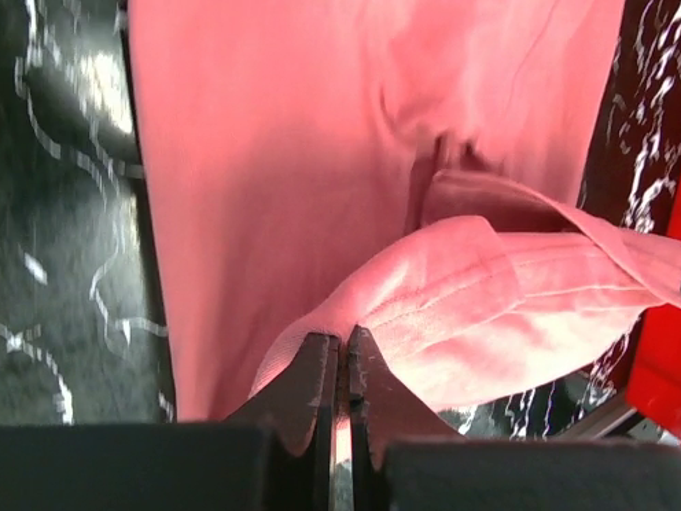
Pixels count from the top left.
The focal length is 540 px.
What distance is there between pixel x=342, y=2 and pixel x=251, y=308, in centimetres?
Just about 12.7 cm.

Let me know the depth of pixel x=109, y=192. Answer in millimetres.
189 mm, roughly.

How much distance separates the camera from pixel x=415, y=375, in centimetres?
Looks like 21.7 cm.

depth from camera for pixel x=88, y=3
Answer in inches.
About 6.5 in from the camera.

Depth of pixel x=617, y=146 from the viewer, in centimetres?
Looks like 34.2 cm.

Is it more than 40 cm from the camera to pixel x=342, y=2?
Nope.

